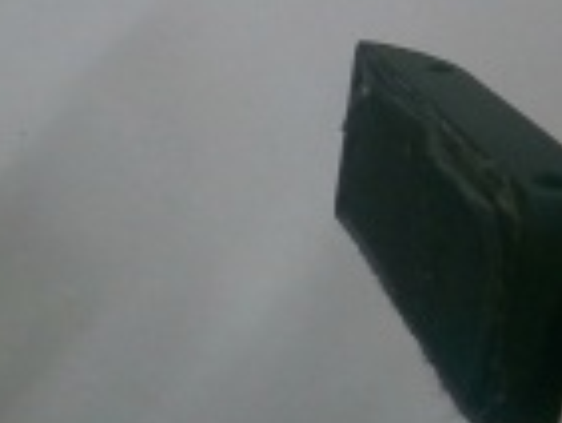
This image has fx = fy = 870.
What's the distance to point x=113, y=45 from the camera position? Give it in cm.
14.9 cm.
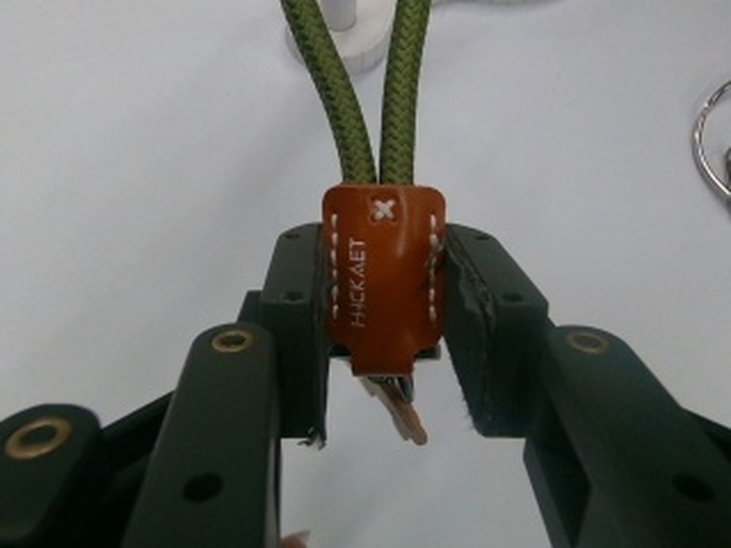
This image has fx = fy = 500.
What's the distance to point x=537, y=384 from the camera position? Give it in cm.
7.9 cm.
